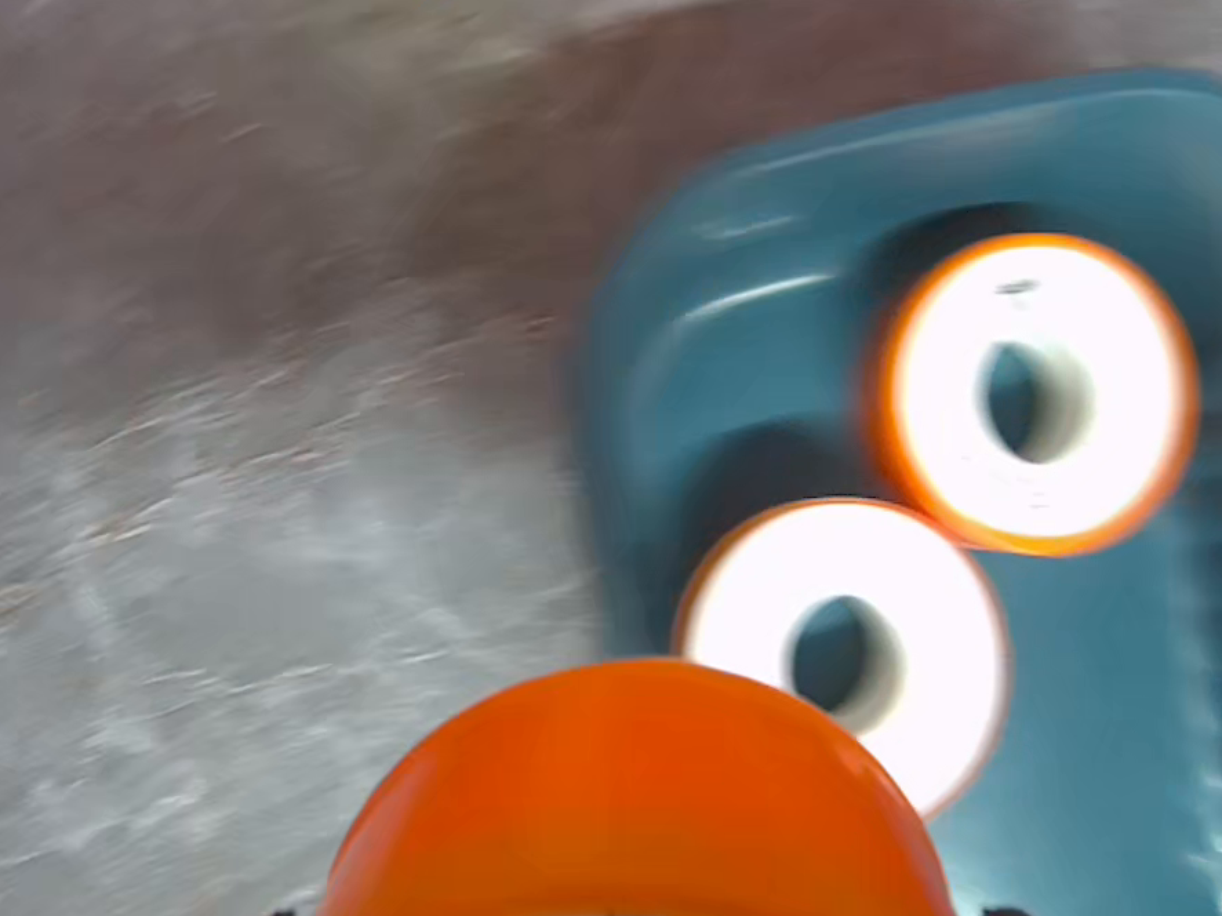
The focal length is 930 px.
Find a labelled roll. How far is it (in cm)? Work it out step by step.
Position in the image: (1054, 301)
Edges: (875, 395), (1196, 395)
Apparent size = 1196 - 875 = 321 px
Actual size ≈ 7.7 cm
Depth = focal length × actual size / apparent size = 930 × 7.7 / 321 = 22.3 cm
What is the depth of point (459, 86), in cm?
23.6
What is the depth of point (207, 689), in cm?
22.7
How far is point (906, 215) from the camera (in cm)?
21.9
